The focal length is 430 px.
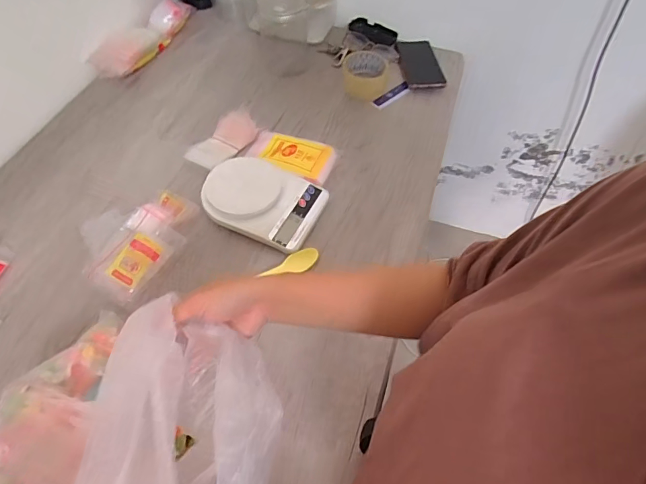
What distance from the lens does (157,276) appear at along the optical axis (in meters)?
0.603

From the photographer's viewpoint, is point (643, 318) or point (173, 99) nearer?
point (643, 318)

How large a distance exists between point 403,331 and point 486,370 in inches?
7.21

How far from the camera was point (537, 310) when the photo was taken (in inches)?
9.03

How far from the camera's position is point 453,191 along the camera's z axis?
4.441 ft

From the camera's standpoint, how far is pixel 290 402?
20.06 inches

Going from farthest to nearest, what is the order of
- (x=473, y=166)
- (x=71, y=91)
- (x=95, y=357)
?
(x=473, y=166) > (x=71, y=91) > (x=95, y=357)

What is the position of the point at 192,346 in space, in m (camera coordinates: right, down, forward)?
(-0.112, 0.090, 0.375)

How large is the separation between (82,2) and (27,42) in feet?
0.504

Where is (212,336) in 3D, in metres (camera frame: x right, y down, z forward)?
(-0.100, 0.086, 0.395)

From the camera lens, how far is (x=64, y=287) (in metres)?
0.641

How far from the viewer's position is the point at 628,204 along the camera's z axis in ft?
0.724

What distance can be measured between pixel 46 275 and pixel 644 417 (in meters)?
0.704

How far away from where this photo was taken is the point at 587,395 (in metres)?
0.190

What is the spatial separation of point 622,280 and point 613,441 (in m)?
0.075

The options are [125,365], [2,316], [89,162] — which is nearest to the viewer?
[125,365]

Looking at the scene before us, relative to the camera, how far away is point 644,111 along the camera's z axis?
0.963 m

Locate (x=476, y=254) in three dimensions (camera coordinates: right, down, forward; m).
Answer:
(0.133, 0.011, 0.363)

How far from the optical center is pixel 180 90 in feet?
2.779

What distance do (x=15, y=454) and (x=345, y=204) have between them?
0.506 metres

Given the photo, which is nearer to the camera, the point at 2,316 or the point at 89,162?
the point at 2,316

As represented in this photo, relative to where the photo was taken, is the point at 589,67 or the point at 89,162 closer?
the point at 89,162

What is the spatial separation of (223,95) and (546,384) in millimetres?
864
